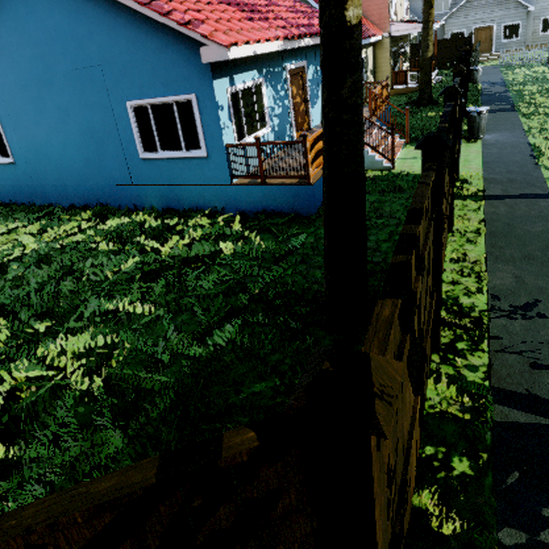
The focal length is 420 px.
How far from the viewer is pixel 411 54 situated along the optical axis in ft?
102

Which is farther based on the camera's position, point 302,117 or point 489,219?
point 302,117

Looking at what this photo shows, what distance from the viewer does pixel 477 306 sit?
6027 millimetres

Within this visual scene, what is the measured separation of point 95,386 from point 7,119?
401 inches

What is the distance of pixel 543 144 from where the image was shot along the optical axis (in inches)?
476

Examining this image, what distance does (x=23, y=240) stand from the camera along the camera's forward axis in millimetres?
10185

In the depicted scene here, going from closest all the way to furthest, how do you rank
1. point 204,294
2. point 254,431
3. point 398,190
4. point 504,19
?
point 254,431 < point 204,294 < point 398,190 < point 504,19

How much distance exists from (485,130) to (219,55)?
9.75m

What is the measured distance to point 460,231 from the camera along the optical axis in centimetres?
801

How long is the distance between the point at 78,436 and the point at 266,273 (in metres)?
3.57

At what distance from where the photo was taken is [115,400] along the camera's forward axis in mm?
5029

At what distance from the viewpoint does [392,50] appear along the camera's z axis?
76.2 feet

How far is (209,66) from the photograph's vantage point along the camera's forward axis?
831 centimetres

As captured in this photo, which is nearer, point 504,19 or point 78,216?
point 78,216

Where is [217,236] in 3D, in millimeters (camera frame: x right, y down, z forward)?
(-1232, -850, 9025)

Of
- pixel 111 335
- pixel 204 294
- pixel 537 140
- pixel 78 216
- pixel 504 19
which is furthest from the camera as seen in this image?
pixel 504 19

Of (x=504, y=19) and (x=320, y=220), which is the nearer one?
(x=320, y=220)

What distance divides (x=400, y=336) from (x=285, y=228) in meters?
6.34

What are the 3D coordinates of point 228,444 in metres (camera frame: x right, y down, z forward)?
(-0.16, 0.57, 1.51)

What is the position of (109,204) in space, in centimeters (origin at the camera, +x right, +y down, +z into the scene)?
(-464, -198, 1152)

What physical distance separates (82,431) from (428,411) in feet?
12.3

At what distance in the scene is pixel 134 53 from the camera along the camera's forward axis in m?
8.82

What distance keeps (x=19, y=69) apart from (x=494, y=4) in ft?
121
